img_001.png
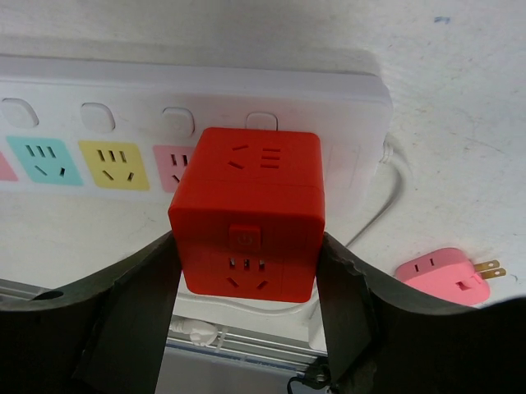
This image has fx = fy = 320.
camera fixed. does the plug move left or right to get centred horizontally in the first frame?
left
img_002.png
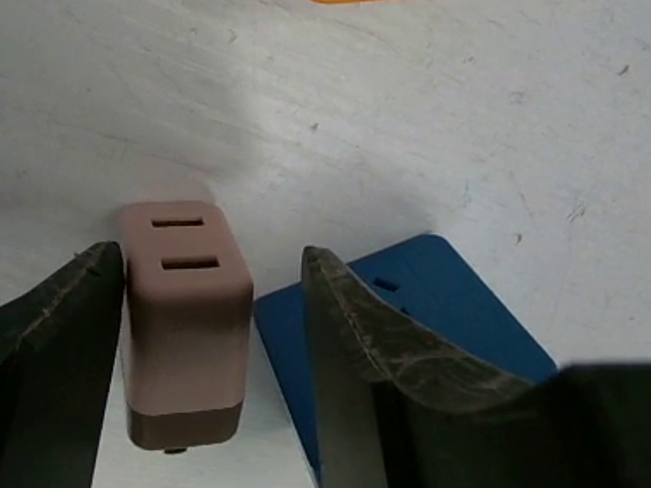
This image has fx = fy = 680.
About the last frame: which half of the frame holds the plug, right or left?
left
